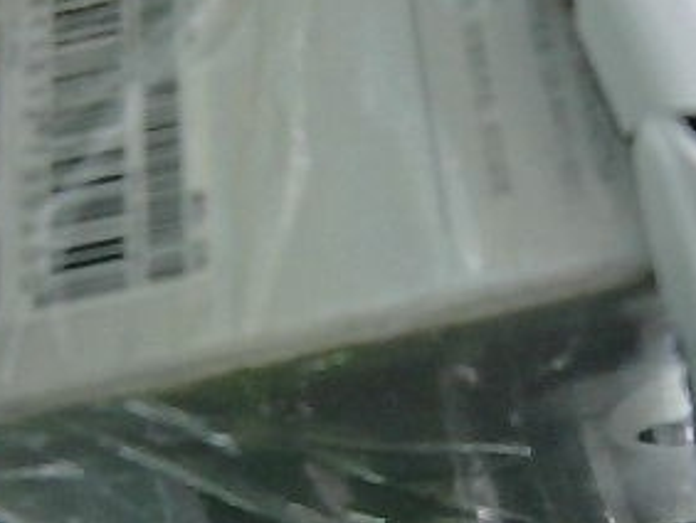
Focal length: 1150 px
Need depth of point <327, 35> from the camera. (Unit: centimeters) 10.3 cm
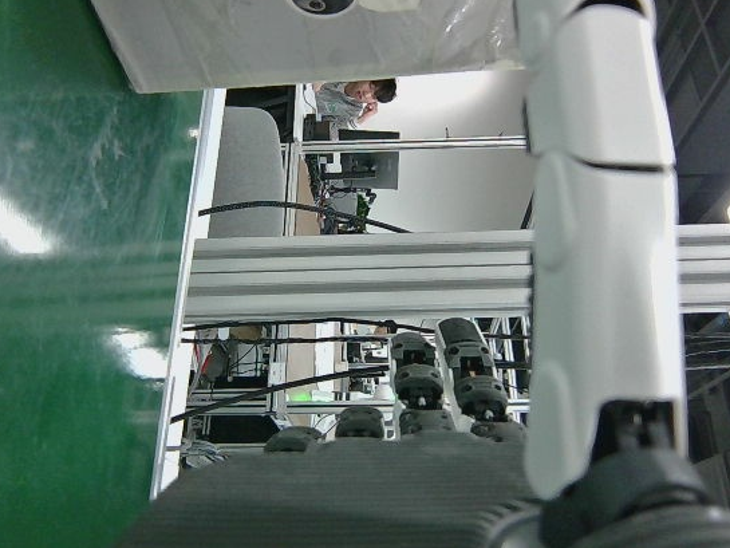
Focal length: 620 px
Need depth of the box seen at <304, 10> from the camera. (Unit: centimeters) 21.8 cm
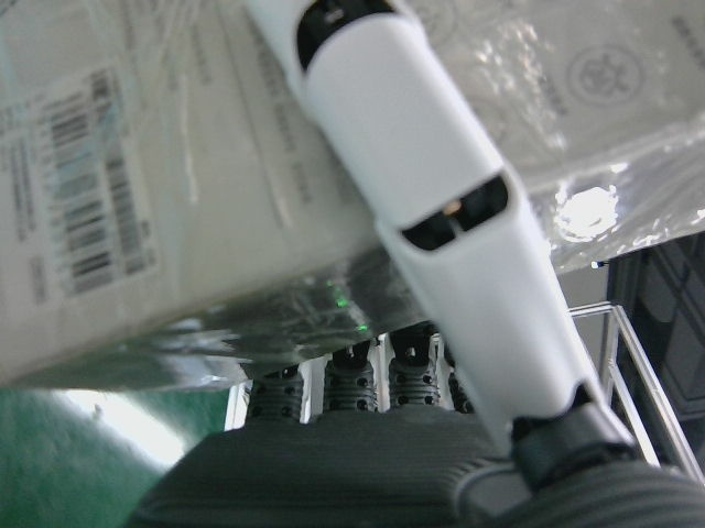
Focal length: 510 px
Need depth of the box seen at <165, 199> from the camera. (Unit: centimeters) 8.9 cm
